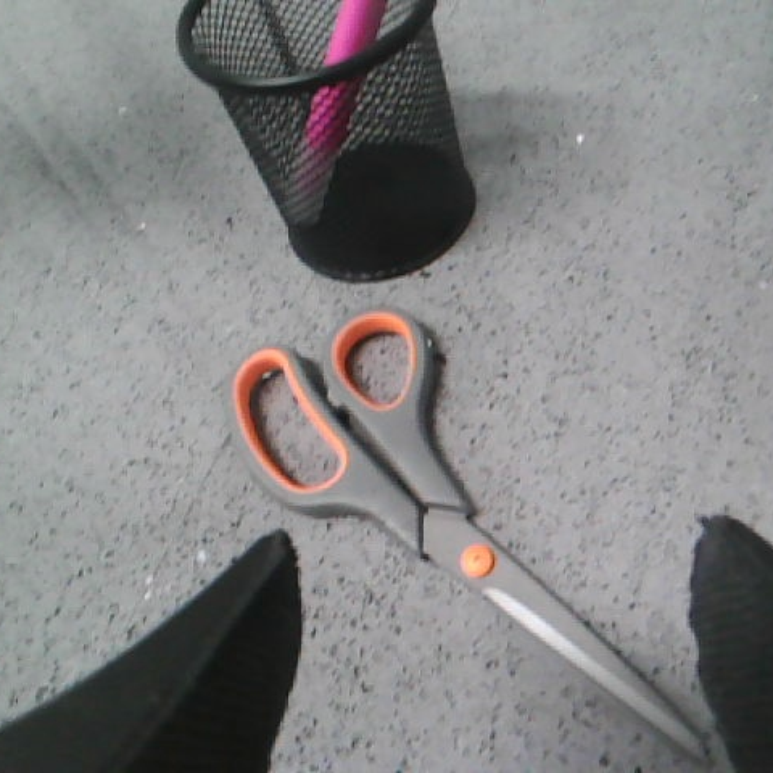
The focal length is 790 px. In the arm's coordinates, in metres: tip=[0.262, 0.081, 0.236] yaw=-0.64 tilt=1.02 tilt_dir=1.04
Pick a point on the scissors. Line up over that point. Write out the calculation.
Scissors: at (405, 493)
Where the gripper would land: (591, 758)
Error right in the picture ≈ -0.051 m
Error up in the picture ≈ 0.079 m
Picture right, in the arm's axes = (cos(yaw), sin(yaw)) = (cos(-0.64), sin(-0.64)) = (0.802, -0.597)
Picture up, in the arm's axes = (-sin(yaw), cos(yaw)) = (0.597, 0.802)
Move = error right × picture right + error up × picture up = -0.051 × (0.802, -0.597) + 0.079 × (0.597, 0.802) = (0.006, 0.094) m
Target = tip + move = (0.262, 0.081) + (0.006, 0.094) = (0.268, 0.175) m
Distance to move = √(0.006² + 0.094²) = 0.094 m
Lined up already (within 0.02 m)? 0.094 ≥ 0.02, so no
